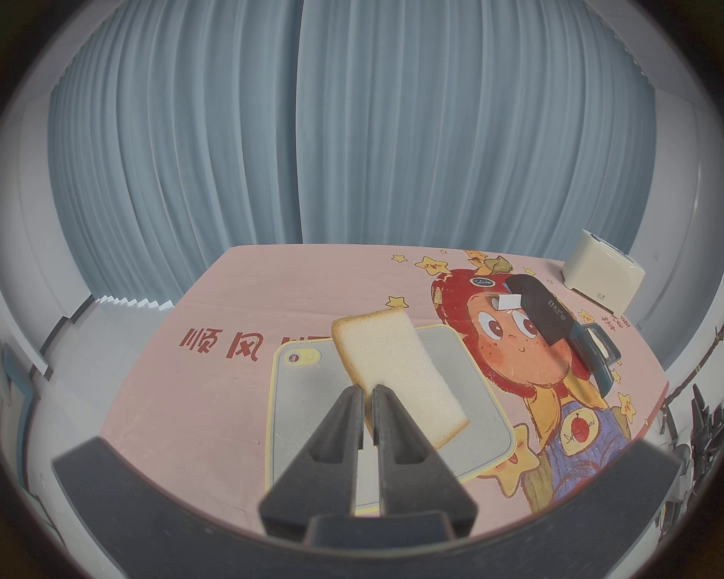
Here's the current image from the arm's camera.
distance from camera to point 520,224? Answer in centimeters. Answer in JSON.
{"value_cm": 99.8}

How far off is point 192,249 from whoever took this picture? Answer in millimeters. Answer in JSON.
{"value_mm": 1018}

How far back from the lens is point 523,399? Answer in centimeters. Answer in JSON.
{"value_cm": 18.9}

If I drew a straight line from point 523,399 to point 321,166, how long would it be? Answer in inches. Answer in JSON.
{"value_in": 40.2}

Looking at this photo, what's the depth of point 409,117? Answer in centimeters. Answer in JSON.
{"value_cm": 67.1}

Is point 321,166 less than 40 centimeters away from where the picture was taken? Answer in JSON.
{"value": false}

